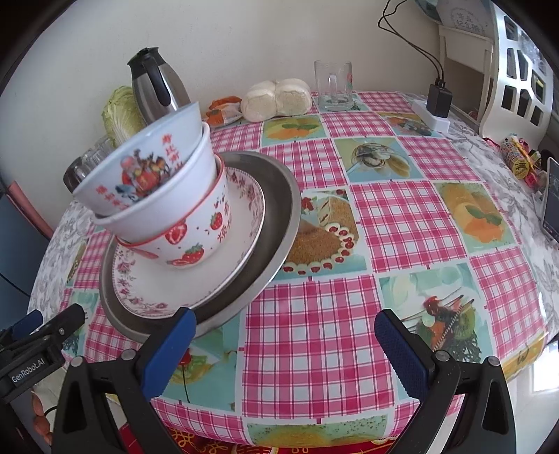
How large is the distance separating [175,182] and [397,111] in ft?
1.620

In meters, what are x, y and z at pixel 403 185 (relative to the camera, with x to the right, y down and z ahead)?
(0.157, -0.079, 0.242)

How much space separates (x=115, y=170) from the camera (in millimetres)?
79

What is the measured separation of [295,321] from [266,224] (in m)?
0.086

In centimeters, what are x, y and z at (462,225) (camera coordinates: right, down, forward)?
(22.0, -2.5, 19.5)

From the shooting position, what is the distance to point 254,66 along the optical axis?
44.1 centimetres

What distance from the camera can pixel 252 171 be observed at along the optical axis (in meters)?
0.225

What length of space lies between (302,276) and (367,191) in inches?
5.36

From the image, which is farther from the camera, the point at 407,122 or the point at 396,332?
the point at 407,122

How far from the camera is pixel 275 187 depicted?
0.635ft

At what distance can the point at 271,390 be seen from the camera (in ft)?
0.474

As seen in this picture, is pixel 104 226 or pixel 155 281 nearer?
pixel 104 226

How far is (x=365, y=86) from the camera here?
47.7 centimetres

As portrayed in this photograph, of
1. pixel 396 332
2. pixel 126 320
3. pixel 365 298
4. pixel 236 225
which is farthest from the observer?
pixel 236 225

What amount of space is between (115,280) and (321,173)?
28.3 cm

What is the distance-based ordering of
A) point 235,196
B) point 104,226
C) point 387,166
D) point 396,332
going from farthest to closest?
1. point 387,166
2. point 235,196
3. point 104,226
4. point 396,332

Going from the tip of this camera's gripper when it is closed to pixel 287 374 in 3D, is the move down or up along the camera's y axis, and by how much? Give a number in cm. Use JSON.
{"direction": "down", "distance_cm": 6.7}

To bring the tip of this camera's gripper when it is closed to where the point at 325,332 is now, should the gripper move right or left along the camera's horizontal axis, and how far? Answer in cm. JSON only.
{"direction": "right", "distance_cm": 3.4}

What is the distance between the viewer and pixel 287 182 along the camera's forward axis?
18.5 centimetres

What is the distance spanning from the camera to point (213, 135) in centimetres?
41.1

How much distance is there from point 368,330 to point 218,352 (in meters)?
0.133

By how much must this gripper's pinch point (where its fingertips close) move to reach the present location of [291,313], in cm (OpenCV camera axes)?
(0.6, 2.3, 5.4)

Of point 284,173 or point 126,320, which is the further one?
point 284,173

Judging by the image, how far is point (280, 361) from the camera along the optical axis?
0.522 ft

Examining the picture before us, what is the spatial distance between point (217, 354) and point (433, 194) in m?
0.310

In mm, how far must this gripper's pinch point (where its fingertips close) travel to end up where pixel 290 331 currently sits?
58

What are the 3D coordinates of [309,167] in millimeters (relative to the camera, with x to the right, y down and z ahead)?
(36, -112, 289)
